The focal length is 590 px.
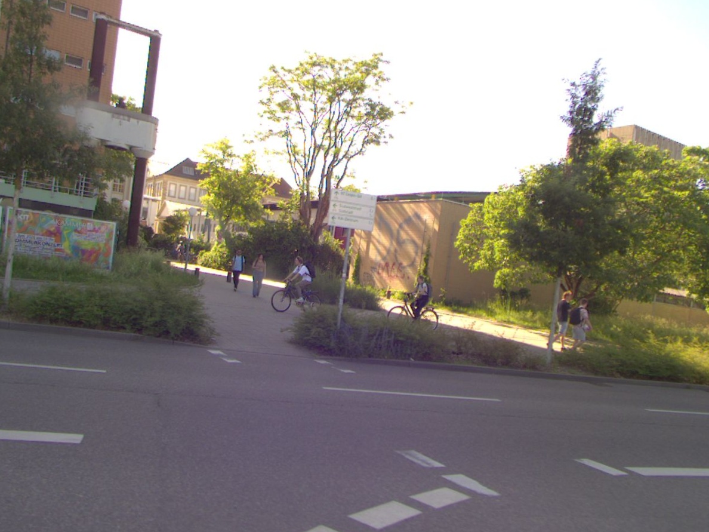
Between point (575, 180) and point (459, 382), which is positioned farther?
point (575, 180)

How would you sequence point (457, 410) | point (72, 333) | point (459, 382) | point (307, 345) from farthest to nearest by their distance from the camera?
point (307, 345), point (459, 382), point (72, 333), point (457, 410)

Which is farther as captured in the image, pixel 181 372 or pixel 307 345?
pixel 307 345

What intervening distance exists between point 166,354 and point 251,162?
43.3 meters

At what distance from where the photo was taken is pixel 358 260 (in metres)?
38.8

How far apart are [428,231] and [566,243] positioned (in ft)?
65.7

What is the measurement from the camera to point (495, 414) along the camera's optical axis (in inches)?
331

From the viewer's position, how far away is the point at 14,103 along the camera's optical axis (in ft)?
34.2

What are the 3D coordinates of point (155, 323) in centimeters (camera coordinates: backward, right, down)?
(-1061, -365, 101)

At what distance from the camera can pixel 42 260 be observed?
1753 centimetres

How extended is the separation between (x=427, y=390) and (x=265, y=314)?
8390mm

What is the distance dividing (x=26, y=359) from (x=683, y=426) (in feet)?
32.4

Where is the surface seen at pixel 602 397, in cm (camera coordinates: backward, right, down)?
(-1177, 490, 250)

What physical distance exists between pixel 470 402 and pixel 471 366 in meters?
4.29

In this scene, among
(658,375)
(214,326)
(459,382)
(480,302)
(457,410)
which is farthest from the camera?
(480,302)

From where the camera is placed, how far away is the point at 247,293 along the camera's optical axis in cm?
2386

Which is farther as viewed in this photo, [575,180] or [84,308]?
[575,180]

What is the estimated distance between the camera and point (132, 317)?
1085 cm

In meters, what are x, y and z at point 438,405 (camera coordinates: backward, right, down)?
(-8.40, 1.20, 1.92)

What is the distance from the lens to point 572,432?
305 inches

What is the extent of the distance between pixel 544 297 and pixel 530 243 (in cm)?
2500

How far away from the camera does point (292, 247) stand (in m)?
44.3

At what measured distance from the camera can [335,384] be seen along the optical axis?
9.05m
